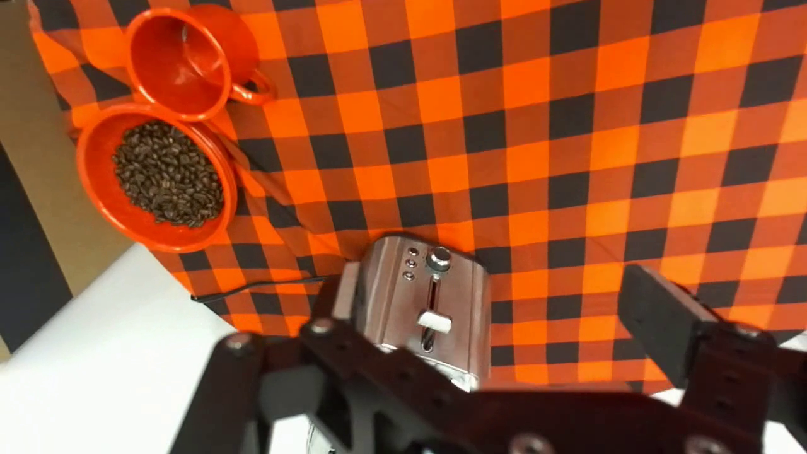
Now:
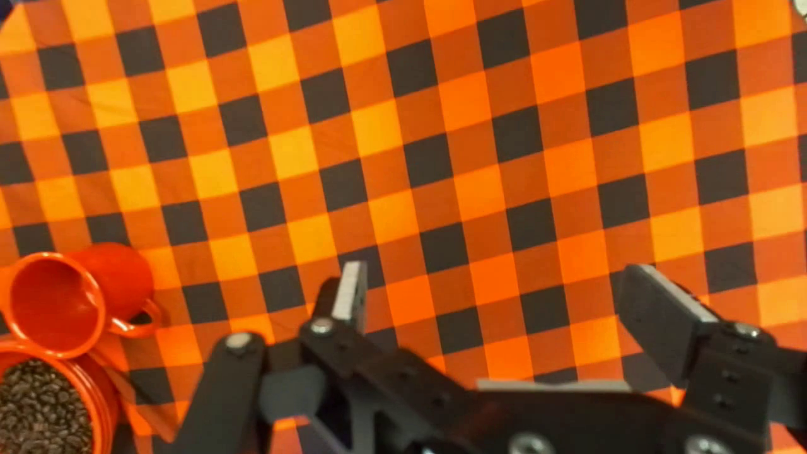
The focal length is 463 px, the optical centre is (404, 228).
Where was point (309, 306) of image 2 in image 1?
[418, 85]
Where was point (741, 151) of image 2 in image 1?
out of view
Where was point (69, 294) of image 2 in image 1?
[178, 58]
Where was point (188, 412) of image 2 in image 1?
on the gripper
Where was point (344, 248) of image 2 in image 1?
[463, 21]
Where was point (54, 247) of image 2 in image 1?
[149, 5]
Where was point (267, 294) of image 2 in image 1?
[376, 70]
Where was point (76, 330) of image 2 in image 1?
[192, 95]
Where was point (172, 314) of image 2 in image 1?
[278, 86]
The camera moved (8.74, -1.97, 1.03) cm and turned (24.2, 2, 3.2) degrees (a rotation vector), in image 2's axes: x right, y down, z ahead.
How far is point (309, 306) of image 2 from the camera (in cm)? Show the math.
Match in image 1: (418, 85)
Lens distortion: small
Without the rotation = (418, 85) rotated by (-24.2, -2, -3.2) degrees = (399, 285)
Parallax in x = 399 - 309 = 90 px
Pixels from centre = 399 - 404 = -5 px
Depth = (focal length * move right - pixels from centre * move ahead) / parallax = (463 * 8.74 - (-5) * 1.03) / 90 = (4046.62 - (-5.15)) / 90 = 4051.77 / 90 = 45.0 cm
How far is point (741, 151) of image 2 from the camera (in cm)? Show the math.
Match in image 1: out of view, so can't triangulate
Estimated depth: about 38.7 cm
